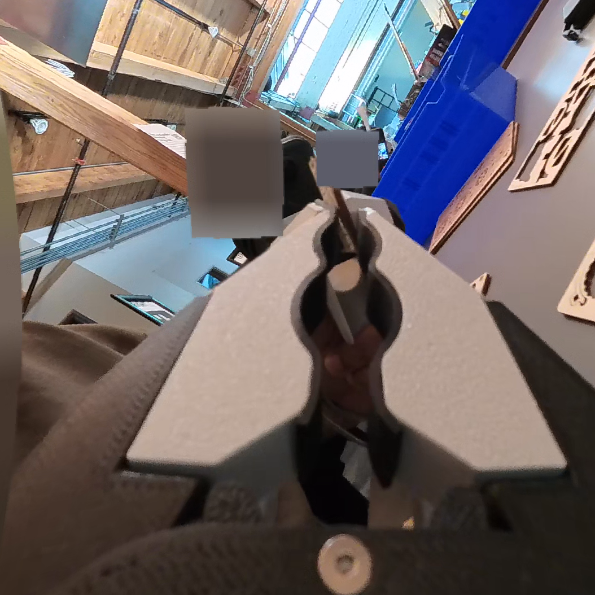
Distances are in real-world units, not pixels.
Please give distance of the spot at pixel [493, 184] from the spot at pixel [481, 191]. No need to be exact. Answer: around 2 cm
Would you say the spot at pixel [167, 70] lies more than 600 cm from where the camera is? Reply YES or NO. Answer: NO
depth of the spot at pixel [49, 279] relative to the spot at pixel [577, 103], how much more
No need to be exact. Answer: around 434 cm
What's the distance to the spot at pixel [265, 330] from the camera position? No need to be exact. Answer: around 9 cm
